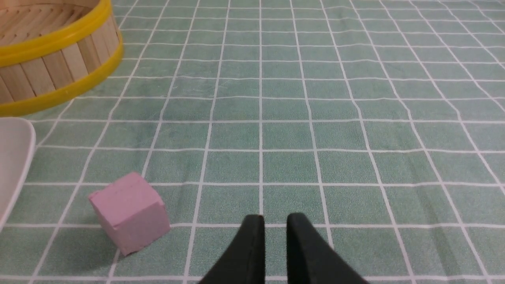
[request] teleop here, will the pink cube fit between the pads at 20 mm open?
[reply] No.
